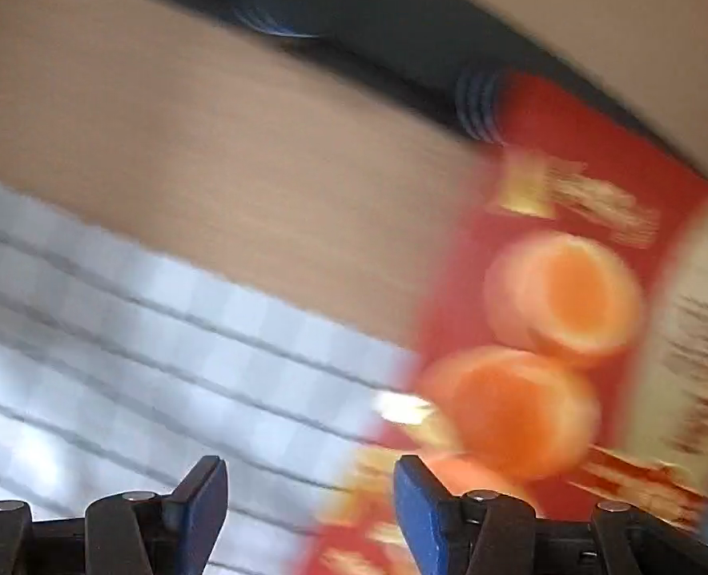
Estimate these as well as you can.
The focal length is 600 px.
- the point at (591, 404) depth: 31.2 cm
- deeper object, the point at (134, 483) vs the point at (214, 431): the point at (214, 431)
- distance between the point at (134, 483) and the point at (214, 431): 7.5 cm
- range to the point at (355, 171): 36.6 cm
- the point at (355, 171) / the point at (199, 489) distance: 27.9 cm
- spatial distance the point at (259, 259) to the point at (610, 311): 20.7 cm
